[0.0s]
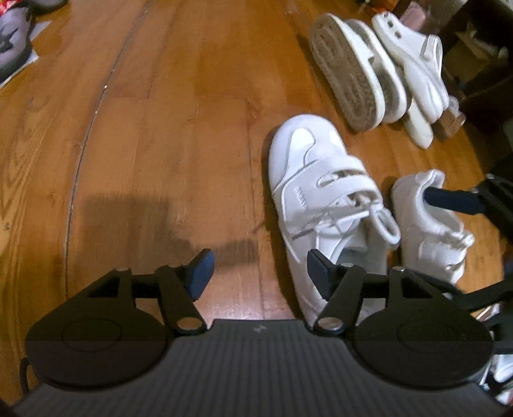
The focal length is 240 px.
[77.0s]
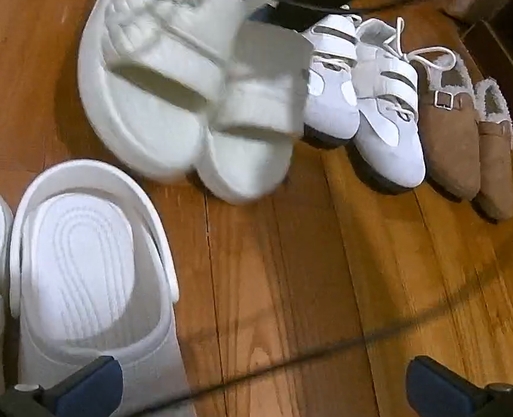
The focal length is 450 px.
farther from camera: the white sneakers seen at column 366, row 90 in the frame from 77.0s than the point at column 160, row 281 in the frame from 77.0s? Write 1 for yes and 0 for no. 1
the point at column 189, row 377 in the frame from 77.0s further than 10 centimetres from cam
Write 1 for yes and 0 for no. 1
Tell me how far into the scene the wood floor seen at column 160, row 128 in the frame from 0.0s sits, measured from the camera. approx. 26.0 centimetres
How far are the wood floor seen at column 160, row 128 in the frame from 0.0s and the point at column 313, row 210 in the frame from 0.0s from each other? approx. 19.9 centimetres
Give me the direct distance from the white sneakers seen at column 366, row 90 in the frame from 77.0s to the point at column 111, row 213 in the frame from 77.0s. approx. 34.0 centimetres
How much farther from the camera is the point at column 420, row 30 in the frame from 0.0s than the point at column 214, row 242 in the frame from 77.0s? 36.2 centimetres
